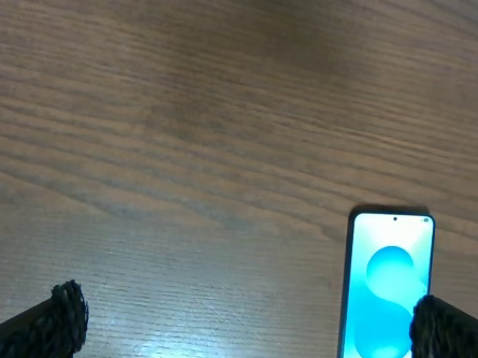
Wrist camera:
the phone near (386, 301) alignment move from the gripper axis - 115 millimeters to the right, then 136 millimeters down
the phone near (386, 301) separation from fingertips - 234 millimeters
